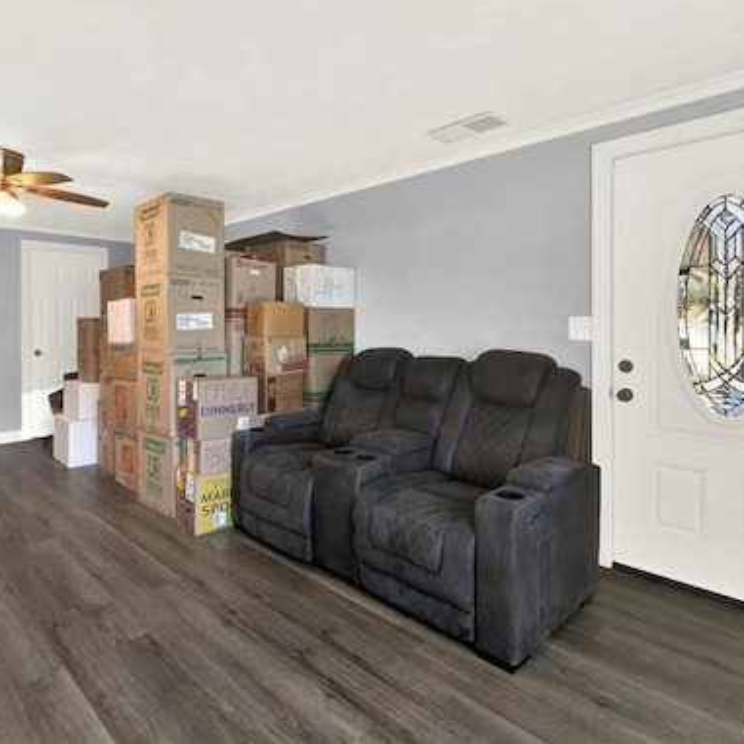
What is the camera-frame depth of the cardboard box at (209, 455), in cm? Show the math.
Opposite edges: (180, 455), (231, 455)
Real size across the view ≈ 31.3 cm
Size in pixels = 231 − 180 = 51 px
Focal length ≈ 530 px
Distance = focal length × real size / size in pixels = 530 × 31.3 / 51 = 325.3 cm
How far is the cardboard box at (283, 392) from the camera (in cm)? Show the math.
Opposite edges: (258, 392), (304, 392)
Real size across the view ≈ 31.7 cm
Size in pixels = 304 − 258 = 46 px
Distance = focal length × real size / size in pixels = 530 × 31.7 / 46 = 365.2 cm
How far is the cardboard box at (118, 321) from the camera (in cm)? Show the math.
Opposite edges: (120, 298), (120, 345)
Real size across the view ≈ 34.7 cm
Size in pixels = 345 − 298 = 47 px
Distance = focal length × real size / size in pixels = 530 × 34.7 / 47 = 391.3 cm
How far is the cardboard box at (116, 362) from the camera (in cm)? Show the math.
Opposite edges: (119, 345), (119, 379)
Real size across the view ≈ 26.8 cm
Size in pixels = 379 − 345 = 34 px
Distance = focal length × real size / size in pixels = 530 × 26.8 / 34 = 417.8 cm
